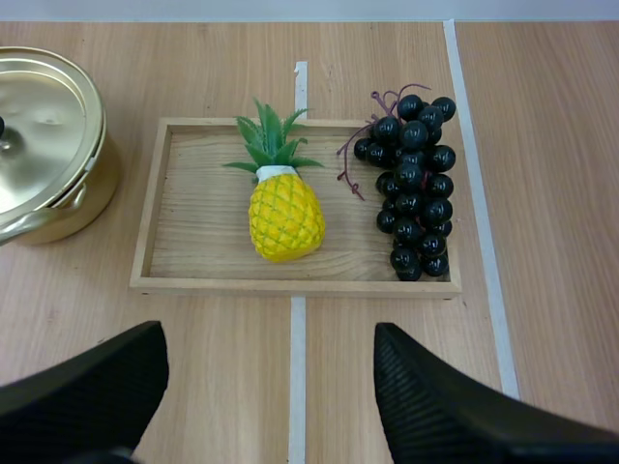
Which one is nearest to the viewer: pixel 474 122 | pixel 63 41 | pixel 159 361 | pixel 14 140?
pixel 159 361

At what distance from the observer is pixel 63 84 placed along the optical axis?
30.2cm

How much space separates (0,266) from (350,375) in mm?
314

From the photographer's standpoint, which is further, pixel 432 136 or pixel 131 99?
pixel 131 99

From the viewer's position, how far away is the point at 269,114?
28.4cm

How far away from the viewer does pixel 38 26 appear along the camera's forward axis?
416 mm

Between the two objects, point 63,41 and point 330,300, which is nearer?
point 330,300

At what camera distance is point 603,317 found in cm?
30.6

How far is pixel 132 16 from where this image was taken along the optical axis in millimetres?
413

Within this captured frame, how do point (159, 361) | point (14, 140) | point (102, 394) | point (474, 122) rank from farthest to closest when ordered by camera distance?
1. point (474, 122)
2. point (14, 140)
3. point (159, 361)
4. point (102, 394)

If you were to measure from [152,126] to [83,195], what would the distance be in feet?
0.378

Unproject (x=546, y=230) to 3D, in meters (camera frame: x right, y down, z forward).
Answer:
(0.210, -0.005, 0.331)

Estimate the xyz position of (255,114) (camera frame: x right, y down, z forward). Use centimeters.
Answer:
(-5.6, -12.2, 37.6)

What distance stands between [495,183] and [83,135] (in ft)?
1.156

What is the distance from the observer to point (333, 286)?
293 mm

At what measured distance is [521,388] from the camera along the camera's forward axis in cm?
28.8

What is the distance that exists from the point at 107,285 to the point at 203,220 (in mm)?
97

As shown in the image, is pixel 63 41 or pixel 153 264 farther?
pixel 63 41

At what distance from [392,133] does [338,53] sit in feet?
0.507

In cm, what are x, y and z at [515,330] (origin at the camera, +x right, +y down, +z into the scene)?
(16.6, 7.7, 30.3)

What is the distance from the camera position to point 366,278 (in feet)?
1.018

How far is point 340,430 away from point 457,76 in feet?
1.169

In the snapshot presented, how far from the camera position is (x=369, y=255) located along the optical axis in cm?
31.7
